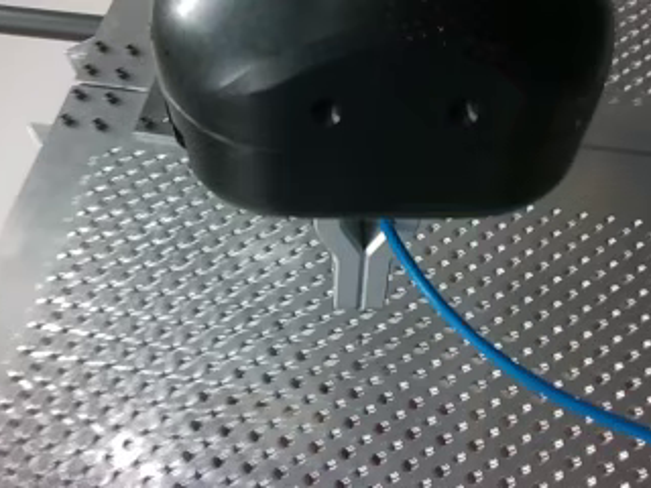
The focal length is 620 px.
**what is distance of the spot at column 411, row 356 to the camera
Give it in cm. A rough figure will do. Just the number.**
42

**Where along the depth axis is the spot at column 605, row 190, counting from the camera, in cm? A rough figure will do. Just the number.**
49

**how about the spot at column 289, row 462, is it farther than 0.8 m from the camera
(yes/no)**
No.

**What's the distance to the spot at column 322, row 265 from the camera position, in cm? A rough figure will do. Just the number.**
46

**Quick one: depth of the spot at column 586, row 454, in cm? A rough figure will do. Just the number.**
39

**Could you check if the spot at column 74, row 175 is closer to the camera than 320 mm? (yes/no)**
No.

